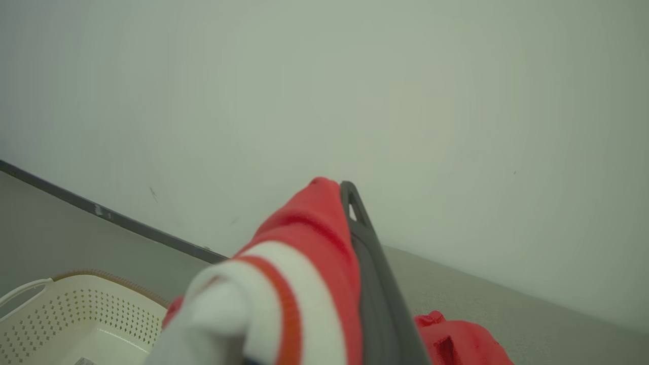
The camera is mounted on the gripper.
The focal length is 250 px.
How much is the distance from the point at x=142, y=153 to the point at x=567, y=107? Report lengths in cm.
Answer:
Straight line: 97.5 centimeters.
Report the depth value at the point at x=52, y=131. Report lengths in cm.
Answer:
71.6 centimeters or so.
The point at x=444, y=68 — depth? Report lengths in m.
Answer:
The depth is 0.456 meters.
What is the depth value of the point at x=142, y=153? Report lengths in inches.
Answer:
Around 26.7 inches.
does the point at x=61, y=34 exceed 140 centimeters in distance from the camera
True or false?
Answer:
false
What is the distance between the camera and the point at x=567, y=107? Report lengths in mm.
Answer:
I'd estimate 440 millimeters.
